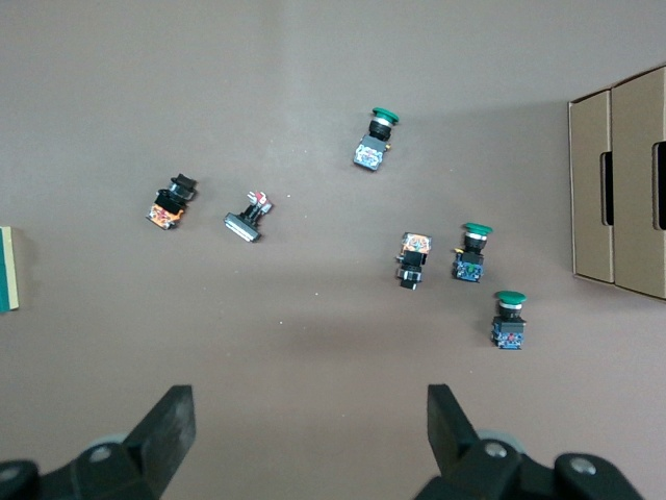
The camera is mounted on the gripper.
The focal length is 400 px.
**Question:** From where this photo was taken, how far away is pixel column 585, row 54?
**Answer:** 54.2 cm

**Question:** Depth to pixel column 321, row 299, please.
**Answer:** 58.3 cm

**Question:** what is distance of pixel column 265, row 56 to the camera
**Answer:** 54.7 cm

**Question:** Find the depth of pixel column 125, row 348.
**Answer:** 59.4 cm

**Question:** Estimate depth: pixel column 181, row 281.
**Answer:** 58.2 cm

**Question:** Say the depth of pixel column 636, row 304.
**Answer:** 58.0 cm

